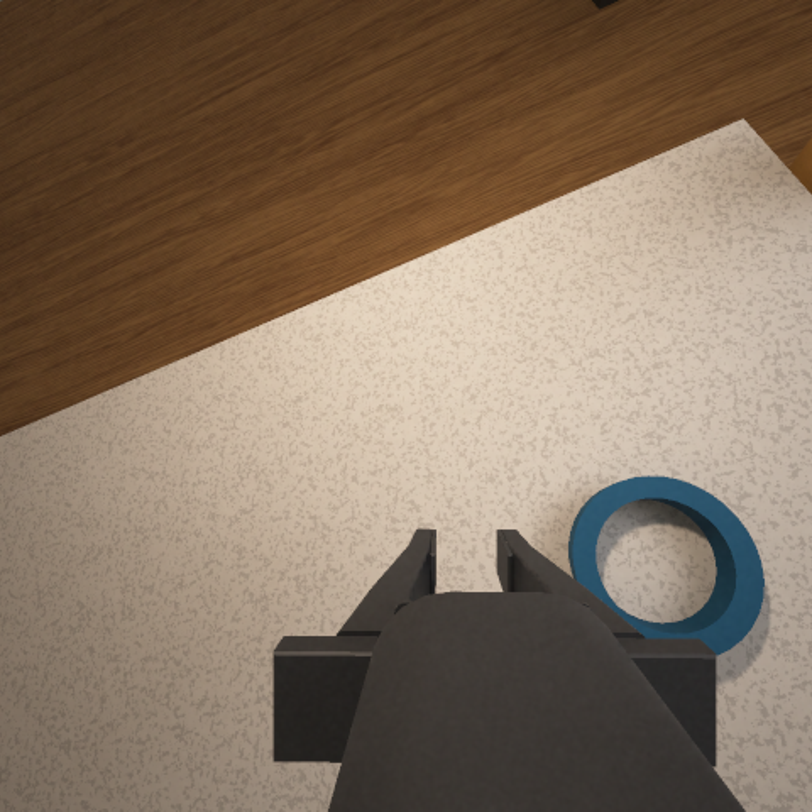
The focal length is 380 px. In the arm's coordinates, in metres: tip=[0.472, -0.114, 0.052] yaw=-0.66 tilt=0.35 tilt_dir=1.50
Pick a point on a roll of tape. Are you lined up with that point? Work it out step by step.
Roll of tape: pixel (723, 537)
Spot straight below the gripper: (490, 536)
Gap right in the image ≈ 0.140 m
Gap up in the image ≈ 0.002 m
Image right, in the arm's axes = (cos(yaw), sin(yaw)) = (cos(-0.66), sin(-0.66)) = (0.790, -0.613)
Image up, in the arm's axes = (-sin(yaw), cos(yaw)) = (0.613, 0.790)
Move = gap right × image right + gap up × image up = 0.140 × (0.790, -0.613) + 0.002 × (0.613, 0.790) = (0.112, -0.084) m
New position = tip + move = (0.472, -0.114) + (0.112, -0.084) = (0.584, -0.198) m
Length of the move = √(0.112² + (-0.084)²) = 0.140 m
Lined up (within 0.02 m)? 0.140 ≥ 0.02, so no
